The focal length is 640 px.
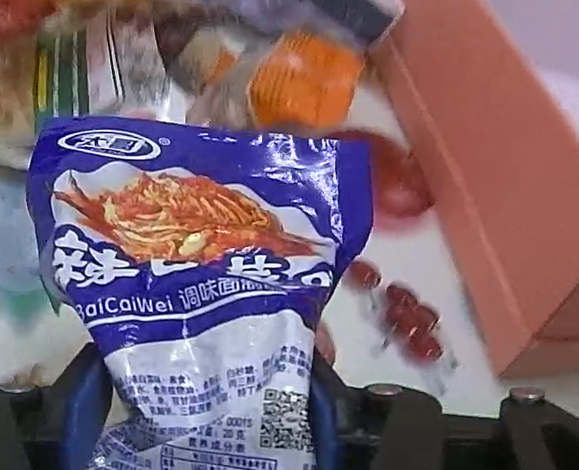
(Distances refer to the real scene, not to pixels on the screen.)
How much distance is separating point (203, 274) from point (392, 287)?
0.21 meters

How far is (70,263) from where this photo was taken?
146 mm

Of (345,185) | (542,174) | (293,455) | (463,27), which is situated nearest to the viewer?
(293,455)

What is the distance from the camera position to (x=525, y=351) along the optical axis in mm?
308

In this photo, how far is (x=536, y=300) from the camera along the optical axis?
0.30 m

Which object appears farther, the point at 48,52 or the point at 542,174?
the point at 48,52

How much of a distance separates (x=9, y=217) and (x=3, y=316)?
0.201 ft

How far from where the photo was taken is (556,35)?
1.849 ft

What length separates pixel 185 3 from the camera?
0.37 meters

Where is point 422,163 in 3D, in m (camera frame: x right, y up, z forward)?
(0.090, 0.047, 0.425)

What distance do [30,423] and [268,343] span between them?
0.06 meters

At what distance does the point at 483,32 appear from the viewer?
0.36 metres

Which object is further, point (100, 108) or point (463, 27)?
point (463, 27)

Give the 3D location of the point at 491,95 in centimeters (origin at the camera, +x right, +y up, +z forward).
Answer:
(11.6, 7.8, 34.8)

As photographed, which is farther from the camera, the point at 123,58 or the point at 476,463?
the point at 123,58

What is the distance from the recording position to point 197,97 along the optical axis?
40.9cm

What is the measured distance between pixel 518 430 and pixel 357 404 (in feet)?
0.11

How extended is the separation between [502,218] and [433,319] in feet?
0.21

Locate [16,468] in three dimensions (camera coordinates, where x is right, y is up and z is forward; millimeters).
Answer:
(-34, -31, 74)

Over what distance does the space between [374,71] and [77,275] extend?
39.9 cm

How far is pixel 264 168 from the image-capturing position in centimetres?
17.4

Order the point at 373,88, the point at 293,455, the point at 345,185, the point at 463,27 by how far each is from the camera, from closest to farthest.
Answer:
1. the point at 293,455
2. the point at 345,185
3. the point at 463,27
4. the point at 373,88

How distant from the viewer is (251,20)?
0.46 metres
